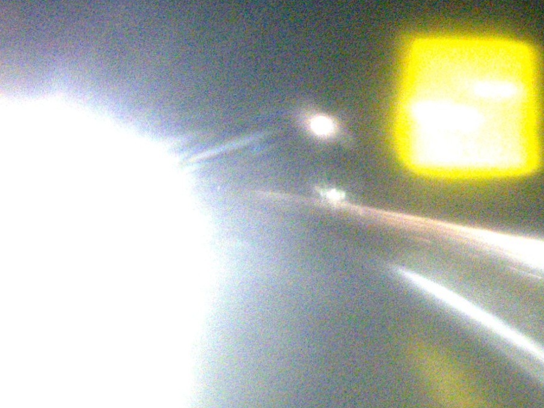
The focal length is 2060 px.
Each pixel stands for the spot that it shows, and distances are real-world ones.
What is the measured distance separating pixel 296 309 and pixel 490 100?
244 inches

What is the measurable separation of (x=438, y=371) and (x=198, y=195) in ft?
56.6

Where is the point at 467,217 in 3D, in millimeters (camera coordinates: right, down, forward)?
(4279, 287, 44821)

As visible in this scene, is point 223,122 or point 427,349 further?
point 223,122

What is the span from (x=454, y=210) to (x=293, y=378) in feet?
16.6

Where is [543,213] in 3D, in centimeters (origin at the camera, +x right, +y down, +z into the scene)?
(591, 20, 4462)

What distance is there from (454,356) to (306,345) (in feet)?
10.5

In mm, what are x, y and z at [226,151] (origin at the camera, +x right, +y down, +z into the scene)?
(-1323, -1537, 60744)

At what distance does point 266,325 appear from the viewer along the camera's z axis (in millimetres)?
44938

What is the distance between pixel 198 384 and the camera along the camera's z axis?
15211mm

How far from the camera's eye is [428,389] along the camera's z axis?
4468 centimetres

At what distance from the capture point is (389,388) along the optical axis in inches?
1765

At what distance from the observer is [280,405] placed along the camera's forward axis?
4471 centimetres

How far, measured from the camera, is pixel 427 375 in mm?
44713

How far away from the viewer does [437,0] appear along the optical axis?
44662mm

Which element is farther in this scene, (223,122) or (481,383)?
(223,122)

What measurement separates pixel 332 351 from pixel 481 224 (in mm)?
4269

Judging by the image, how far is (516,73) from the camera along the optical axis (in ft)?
147

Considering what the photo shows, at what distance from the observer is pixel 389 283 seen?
147 feet

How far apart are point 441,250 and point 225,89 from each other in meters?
17.0

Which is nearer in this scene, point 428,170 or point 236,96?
point 428,170
